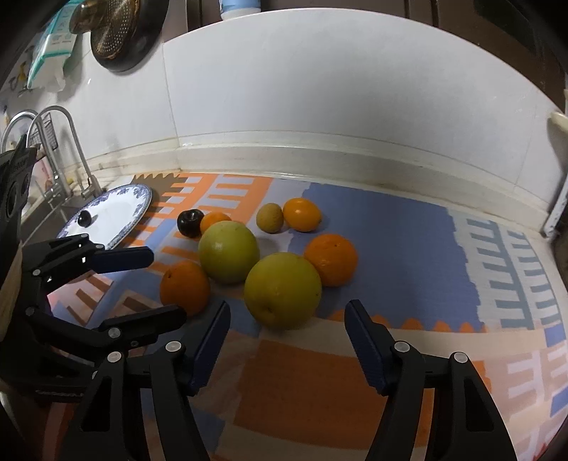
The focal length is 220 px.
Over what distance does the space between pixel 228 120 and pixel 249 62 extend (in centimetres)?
9.7

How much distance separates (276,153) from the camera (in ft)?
0.96

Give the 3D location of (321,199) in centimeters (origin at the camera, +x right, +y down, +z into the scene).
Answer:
(4.1, -5.2, 25.1)

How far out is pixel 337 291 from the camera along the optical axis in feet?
0.54

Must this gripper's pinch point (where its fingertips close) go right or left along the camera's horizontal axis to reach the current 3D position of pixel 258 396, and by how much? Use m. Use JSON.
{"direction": "left", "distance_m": 0.019}

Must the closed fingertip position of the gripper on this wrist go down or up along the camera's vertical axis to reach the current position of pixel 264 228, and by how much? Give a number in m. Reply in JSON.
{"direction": "up", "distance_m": 0.051}

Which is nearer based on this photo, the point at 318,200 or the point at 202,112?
the point at 318,200

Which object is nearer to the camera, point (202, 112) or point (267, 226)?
point (267, 226)

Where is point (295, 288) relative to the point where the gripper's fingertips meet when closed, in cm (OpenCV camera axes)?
(0.3, -1.2, -1.0)

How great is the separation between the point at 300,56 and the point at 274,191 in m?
0.18

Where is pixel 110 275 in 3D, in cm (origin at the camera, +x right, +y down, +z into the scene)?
(-19.0, 3.4, 17.8)

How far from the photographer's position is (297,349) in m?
0.13

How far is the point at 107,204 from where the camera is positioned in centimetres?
28.3

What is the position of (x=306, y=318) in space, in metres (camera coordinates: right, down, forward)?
(0.011, 0.044, 0.124)

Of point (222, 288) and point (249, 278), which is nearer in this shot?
point (249, 278)

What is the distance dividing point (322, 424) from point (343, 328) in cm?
6.8

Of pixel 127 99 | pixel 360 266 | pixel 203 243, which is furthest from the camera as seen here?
pixel 127 99

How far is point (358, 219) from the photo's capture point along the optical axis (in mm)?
225

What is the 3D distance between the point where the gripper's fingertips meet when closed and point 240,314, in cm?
4.4

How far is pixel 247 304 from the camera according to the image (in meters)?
0.13

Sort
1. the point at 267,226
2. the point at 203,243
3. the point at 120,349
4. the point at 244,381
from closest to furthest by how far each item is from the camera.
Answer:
the point at 120,349, the point at 244,381, the point at 203,243, the point at 267,226

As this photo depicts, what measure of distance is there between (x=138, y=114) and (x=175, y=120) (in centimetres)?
10.0

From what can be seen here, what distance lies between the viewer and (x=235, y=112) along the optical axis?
0.898ft

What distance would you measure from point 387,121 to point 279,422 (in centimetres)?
32.4

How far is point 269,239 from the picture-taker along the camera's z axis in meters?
0.21

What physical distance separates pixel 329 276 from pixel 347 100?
0.735 feet

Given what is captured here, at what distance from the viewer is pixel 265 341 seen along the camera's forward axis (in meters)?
0.14
